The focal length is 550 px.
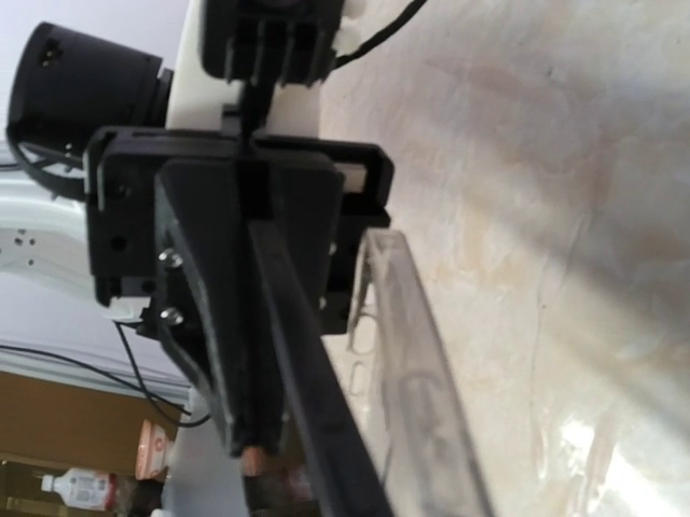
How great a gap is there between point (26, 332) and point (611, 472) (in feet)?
2.906

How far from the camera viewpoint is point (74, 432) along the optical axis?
1.575 metres

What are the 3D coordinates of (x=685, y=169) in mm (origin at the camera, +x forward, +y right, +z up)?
(170, 119, 31)

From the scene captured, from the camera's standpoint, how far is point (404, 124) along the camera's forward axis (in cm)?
38.6

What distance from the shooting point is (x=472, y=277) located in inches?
10.70

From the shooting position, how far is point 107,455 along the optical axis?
1.620m

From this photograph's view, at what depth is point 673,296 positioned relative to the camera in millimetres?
165

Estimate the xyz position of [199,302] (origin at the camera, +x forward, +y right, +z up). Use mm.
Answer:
(129, -33, -10)

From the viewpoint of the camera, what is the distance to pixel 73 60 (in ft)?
0.682

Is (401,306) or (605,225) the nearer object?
(401,306)

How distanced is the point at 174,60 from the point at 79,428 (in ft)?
4.279

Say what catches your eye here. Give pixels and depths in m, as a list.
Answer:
- case (422, 365): 0.092 m
- phone (307, 400): 0.072 m

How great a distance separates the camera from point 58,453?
156.6cm

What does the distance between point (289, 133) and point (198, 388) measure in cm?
8.7

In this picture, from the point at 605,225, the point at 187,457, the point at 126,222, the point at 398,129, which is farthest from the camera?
the point at 187,457

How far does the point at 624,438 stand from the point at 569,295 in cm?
6.2

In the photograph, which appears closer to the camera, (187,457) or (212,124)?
(212,124)

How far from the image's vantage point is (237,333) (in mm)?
120
